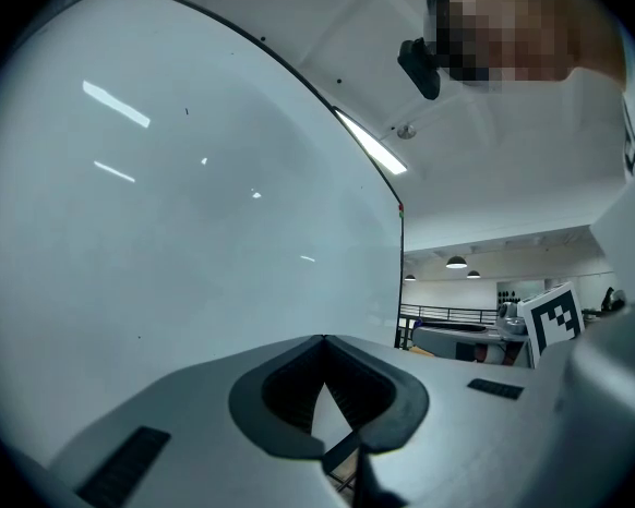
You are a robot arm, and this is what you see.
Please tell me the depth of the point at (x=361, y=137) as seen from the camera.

Approximately 147.3 centimetres.

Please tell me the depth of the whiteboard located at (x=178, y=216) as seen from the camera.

Approximately 13.8 centimetres.

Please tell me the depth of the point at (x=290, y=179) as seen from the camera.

Approximately 24.4 centimetres.

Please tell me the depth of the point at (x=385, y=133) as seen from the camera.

Approximately 211.4 centimetres.

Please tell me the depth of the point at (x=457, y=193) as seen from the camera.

Approximately 228.1 centimetres.

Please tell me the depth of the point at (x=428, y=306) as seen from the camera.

Approximately 577.2 centimetres.

